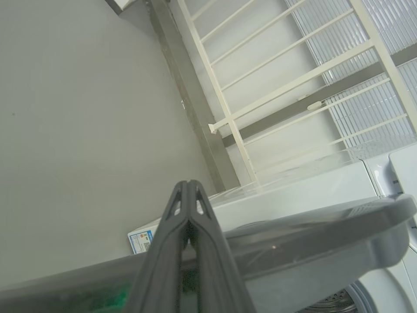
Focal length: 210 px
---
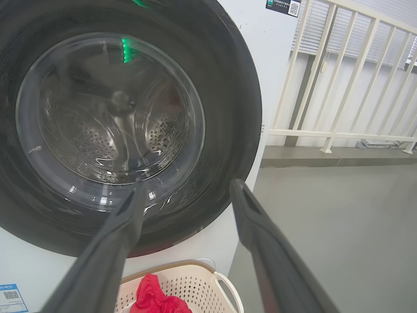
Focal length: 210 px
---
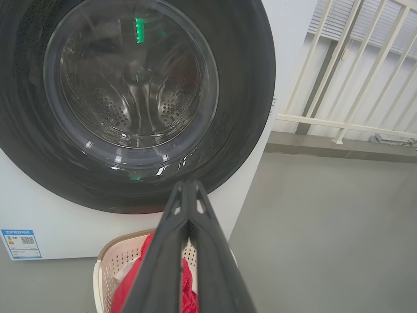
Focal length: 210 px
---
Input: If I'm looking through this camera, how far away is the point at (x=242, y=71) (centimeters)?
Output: 39.1 cm from the camera.
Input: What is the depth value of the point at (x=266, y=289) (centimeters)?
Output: Roughly 62.9 cm.
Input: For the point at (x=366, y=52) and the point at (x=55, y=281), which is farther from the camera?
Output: the point at (x=366, y=52)
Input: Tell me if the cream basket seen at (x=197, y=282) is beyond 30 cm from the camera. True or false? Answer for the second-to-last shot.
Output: true
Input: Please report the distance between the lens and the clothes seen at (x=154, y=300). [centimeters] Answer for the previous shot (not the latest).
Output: The depth is 44.8 cm.
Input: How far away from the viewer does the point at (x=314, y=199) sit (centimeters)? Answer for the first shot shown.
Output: Roughly 44.8 cm.
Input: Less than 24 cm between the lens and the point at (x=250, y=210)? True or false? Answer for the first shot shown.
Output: false
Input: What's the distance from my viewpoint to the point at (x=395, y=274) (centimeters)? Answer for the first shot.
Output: 39.8 cm.
